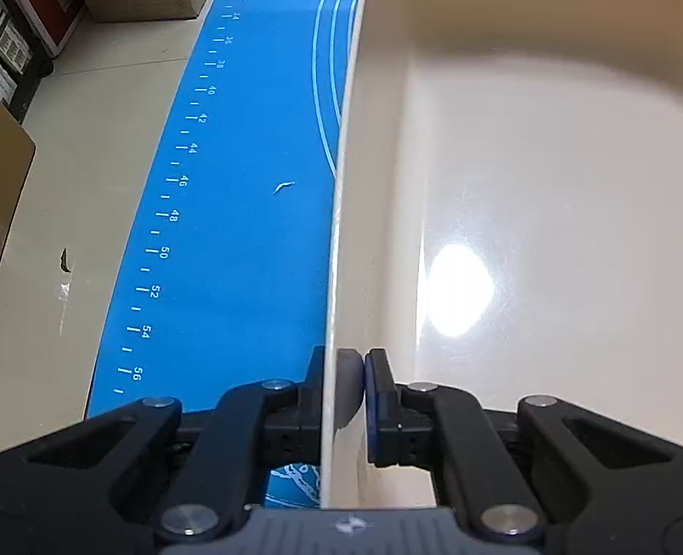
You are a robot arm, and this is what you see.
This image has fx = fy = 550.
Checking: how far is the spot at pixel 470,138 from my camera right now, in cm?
about 26.1 centimeters
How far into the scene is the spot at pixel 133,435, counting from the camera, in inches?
about 3.1 inches
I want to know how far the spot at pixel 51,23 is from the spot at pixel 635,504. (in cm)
about 115.1 centimeters
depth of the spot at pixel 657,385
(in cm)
about 21.1 centimeters
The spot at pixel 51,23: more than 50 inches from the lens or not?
no
